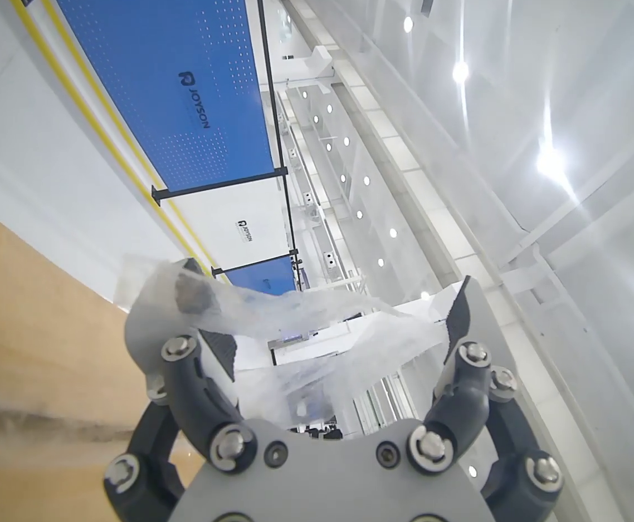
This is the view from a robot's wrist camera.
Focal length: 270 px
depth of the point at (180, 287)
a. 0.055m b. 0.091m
b. 0.091m
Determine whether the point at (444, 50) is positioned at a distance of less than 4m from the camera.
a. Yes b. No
b. No
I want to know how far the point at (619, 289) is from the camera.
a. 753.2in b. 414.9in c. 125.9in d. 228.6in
c. 125.9in
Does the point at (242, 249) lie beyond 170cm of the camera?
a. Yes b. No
a. Yes
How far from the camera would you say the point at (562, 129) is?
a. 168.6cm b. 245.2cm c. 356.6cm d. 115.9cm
c. 356.6cm
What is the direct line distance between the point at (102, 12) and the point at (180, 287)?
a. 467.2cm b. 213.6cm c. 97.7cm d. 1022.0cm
b. 213.6cm
